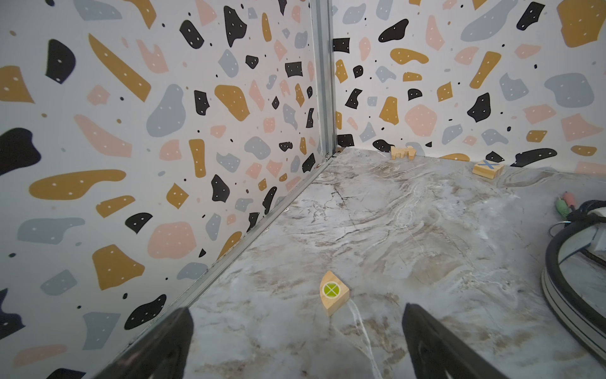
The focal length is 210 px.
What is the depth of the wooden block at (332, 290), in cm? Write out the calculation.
True size ≈ 2.8 cm
Opposite edges: (322, 301), (342, 281)
Size in pixels = √((342 − 322)² + (301 − 281)²) = 28 px
Depth = focal length × true size ÷ size in pixels = 210 × 2.8 ÷ 28 = 21.0 cm
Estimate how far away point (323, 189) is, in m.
0.39
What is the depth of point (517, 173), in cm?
34.3
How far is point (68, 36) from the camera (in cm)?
18.5
